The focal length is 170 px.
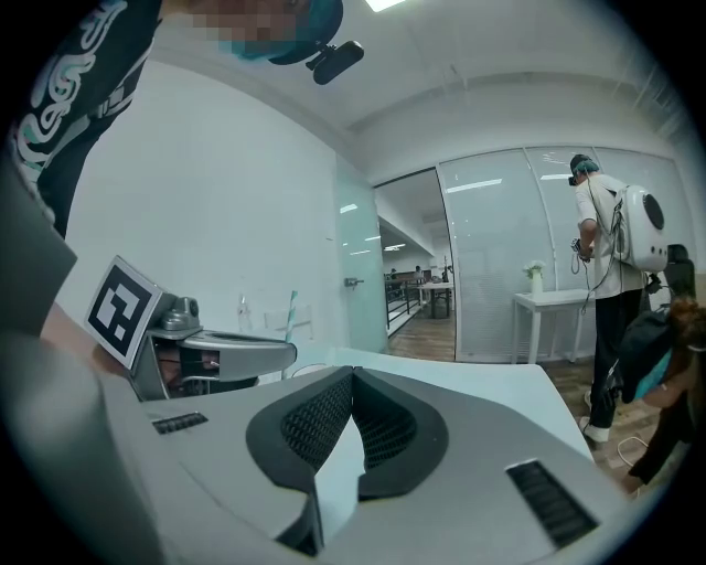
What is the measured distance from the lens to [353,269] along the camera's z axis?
1662 mm

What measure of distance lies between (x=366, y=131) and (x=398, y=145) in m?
0.674

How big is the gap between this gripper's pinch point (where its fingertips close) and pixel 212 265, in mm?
927

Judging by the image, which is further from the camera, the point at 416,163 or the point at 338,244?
the point at 416,163

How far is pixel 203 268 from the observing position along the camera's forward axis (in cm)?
65.9

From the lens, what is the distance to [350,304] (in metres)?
1.573

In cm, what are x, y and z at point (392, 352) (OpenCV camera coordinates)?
(55.4, 97.9, 218.8)

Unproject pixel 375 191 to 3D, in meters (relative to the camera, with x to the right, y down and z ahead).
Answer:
(0.339, -1.330, 2.248)

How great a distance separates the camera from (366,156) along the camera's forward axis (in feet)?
7.048

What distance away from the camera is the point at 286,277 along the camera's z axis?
105.8 cm

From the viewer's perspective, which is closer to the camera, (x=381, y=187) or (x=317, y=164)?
(x=317, y=164)

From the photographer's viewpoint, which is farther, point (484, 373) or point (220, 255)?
point (220, 255)

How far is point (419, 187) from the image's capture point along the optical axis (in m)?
2.019

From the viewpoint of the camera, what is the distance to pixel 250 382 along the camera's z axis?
13.9cm

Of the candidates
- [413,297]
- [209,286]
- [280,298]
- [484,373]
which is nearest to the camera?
[484,373]

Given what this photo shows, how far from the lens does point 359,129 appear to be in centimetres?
210.2

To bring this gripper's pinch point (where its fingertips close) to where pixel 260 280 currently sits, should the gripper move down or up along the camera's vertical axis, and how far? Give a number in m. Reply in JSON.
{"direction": "up", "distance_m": 0.062}

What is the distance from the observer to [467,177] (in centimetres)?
147.0

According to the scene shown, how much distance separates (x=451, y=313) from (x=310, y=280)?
11.566ft

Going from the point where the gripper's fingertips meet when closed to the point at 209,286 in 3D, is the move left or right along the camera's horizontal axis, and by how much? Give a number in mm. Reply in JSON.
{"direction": "left", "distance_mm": 704}

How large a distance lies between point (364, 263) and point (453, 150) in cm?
177.1

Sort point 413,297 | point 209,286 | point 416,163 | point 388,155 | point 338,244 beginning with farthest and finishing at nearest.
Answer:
point 413,297 → point 388,155 → point 416,163 → point 338,244 → point 209,286

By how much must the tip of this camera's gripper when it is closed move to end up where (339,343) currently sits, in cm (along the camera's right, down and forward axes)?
(-11.0, 49.0, 131.4)

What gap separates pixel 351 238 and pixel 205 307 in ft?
4.453

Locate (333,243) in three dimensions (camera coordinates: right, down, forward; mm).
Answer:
(-168, -352, 1471)

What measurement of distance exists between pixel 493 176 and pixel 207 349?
237.0cm

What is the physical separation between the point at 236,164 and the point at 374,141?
7.081 feet
